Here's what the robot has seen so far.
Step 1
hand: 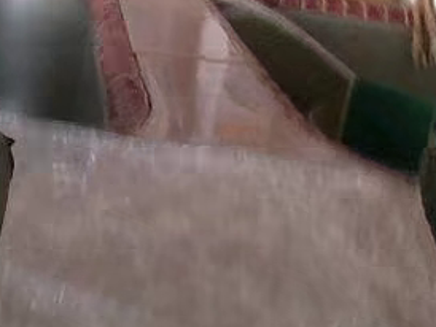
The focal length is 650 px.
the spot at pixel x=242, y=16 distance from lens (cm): 49
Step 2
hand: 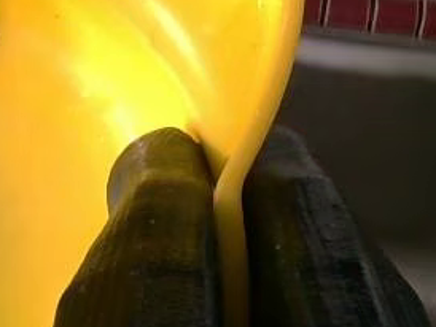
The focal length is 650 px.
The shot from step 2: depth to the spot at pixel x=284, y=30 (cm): 8
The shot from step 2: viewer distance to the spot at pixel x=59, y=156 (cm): 12
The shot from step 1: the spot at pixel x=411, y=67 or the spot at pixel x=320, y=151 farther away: spot at pixel x=411, y=67
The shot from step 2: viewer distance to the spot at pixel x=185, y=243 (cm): 6
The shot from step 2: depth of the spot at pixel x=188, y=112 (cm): 10
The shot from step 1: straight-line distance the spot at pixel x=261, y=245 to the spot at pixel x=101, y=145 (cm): 5
